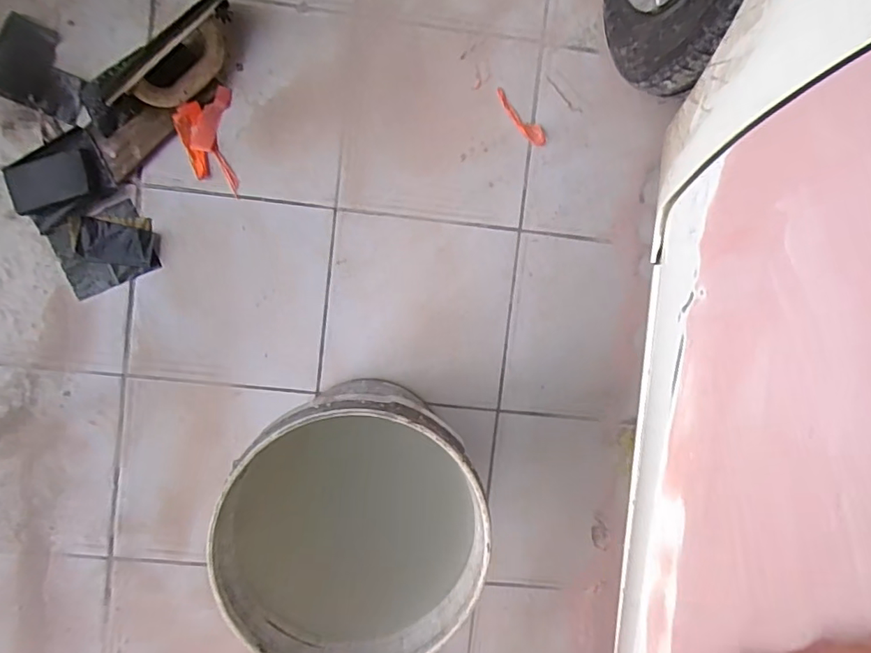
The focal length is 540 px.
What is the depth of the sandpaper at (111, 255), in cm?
85.1
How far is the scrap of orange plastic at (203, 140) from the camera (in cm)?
85.1
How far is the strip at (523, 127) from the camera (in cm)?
90.3
